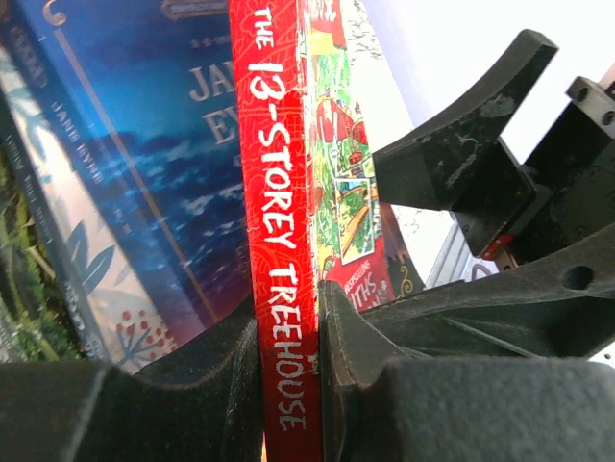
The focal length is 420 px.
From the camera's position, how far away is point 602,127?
16.6 cm

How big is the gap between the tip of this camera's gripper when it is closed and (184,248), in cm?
4.4

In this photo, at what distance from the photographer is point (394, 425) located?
31mm

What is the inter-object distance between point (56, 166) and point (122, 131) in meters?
0.027

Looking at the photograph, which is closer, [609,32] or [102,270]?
[102,270]

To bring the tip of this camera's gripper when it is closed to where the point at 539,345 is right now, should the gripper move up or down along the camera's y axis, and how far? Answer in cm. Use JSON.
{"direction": "down", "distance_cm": 2.3}

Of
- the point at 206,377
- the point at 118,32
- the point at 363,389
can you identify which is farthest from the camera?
the point at 118,32

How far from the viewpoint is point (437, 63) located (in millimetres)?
585

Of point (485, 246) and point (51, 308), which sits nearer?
point (51, 308)

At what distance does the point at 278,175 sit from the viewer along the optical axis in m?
0.094

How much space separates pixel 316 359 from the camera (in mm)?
102

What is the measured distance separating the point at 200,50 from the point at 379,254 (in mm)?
126

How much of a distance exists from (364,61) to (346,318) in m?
0.489

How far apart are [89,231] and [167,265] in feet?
0.105

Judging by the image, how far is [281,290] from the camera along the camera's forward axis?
99 millimetres

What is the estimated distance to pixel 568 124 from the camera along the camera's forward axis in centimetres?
19.1

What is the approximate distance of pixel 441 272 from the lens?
1.844ft

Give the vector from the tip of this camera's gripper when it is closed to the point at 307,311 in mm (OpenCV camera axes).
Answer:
(4, -1, -49)

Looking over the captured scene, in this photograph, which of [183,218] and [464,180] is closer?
[183,218]

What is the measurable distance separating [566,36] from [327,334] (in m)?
0.577

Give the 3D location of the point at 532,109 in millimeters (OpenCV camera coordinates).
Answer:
(307, -166, 559)

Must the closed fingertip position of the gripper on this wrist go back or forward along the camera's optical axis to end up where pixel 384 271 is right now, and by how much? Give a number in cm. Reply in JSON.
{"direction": "forward", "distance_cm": 7.0}

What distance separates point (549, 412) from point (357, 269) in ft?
0.546

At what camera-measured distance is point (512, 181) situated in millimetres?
202

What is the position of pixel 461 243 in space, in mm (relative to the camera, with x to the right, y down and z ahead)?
(235, 18, 627)

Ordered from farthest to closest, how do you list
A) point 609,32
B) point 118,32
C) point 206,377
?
point 609,32 → point 118,32 → point 206,377

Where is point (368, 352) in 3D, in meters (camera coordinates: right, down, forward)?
(0.012, 0.024, 0.081)
